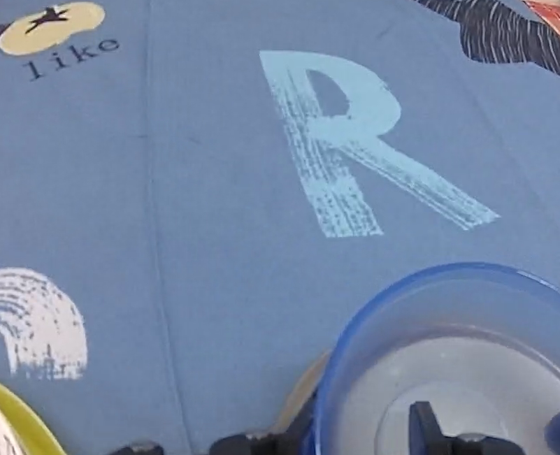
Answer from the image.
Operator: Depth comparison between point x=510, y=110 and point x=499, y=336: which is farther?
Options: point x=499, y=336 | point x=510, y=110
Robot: point x=510, y=110
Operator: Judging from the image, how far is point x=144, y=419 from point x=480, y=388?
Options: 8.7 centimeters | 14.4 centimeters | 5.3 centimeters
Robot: 14.4 centimeters
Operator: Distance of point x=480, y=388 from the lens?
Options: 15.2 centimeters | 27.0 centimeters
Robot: 15.2 centimeters
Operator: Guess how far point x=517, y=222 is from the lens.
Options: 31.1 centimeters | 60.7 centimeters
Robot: 31.1 centimeters
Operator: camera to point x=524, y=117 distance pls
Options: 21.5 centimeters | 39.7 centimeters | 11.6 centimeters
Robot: 39.7 centimeters
